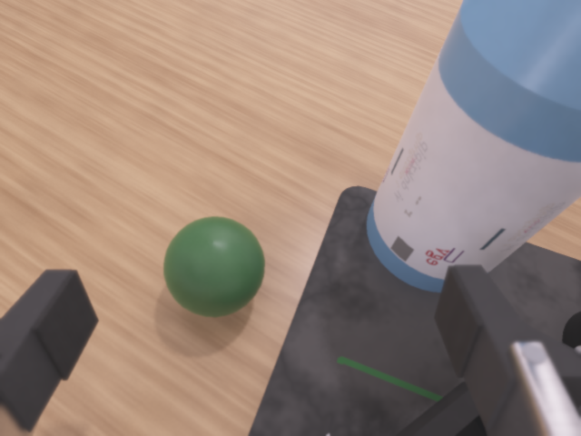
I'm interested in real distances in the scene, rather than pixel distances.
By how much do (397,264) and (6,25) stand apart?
1.026ft

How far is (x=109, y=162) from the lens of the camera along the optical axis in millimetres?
220

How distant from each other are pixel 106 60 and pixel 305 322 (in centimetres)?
22.2

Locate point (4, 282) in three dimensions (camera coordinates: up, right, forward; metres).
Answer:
(-0.029, -0.131, 0.179)

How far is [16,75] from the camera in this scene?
25.1 centimetres

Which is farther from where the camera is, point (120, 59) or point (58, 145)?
point (120, 59)

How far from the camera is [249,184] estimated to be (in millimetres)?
219

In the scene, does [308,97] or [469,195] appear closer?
[469,195]

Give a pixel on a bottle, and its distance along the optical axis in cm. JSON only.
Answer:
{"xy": [485, 143], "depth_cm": 11.5}

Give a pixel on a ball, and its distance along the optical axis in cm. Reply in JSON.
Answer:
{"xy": [213, 266], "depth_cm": 14.7}

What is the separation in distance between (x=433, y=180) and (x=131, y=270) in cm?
14.1

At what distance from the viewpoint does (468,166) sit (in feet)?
0.407

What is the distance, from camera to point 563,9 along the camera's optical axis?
91mm

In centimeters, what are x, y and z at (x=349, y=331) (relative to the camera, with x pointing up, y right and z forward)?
(-5.1, 2.7, 17.7)

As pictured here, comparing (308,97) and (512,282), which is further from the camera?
(308,97)

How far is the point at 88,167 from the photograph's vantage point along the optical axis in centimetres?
21.7

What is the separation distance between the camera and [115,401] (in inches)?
6.16

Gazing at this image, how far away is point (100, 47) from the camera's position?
0.894 feet

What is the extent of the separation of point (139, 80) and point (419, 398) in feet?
0.807
